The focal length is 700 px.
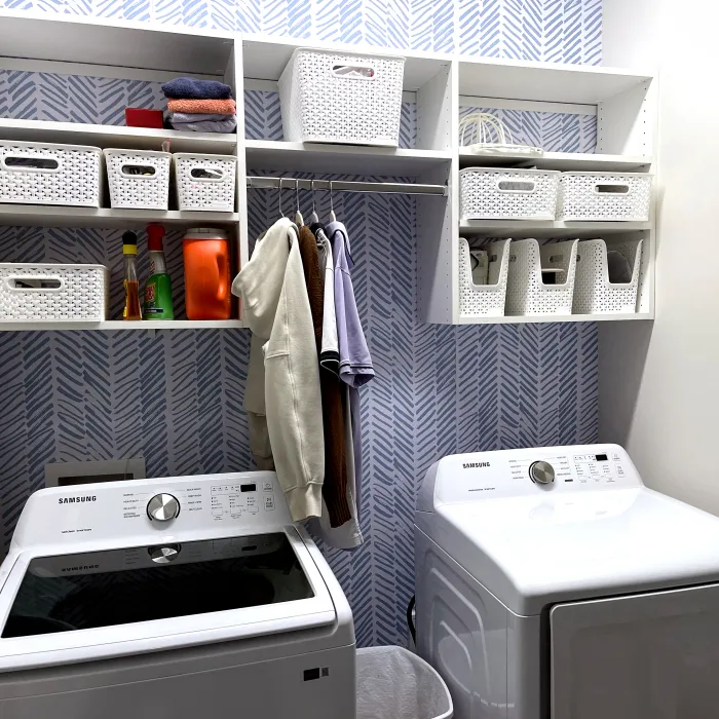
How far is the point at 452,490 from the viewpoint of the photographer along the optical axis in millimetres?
2051

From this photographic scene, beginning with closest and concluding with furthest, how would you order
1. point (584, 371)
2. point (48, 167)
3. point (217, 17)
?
point (48, 167), point (217, 17), point (584, 371)

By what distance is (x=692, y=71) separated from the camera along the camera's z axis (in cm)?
205

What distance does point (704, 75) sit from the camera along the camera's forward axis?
2.01 m

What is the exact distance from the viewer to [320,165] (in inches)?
84.7

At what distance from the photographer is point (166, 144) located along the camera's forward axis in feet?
5.95

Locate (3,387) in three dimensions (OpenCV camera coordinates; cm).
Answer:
(-106, 8, 208)

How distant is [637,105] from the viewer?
230 cm

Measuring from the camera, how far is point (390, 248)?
2.33m

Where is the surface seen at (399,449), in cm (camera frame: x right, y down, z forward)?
(14, 31, 240)

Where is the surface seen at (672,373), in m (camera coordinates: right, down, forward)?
(0.98, 0.04, 2.18)

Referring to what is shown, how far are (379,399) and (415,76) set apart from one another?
3.42ft

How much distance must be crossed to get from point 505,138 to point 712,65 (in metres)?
0.65

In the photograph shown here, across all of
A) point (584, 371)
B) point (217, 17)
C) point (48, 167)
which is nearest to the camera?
point (48, 167)

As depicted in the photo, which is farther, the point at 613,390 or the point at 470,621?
the point at 613,390

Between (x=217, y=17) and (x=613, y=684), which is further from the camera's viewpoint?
(x=217, y=17)

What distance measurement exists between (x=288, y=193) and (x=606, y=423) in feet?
4.62

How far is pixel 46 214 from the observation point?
174 cm

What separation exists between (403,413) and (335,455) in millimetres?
586

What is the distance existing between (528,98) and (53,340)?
175 centimetres

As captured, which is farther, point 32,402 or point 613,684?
point 32,402

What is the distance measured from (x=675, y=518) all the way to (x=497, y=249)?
93 centimetres

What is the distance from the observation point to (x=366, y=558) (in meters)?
2.40
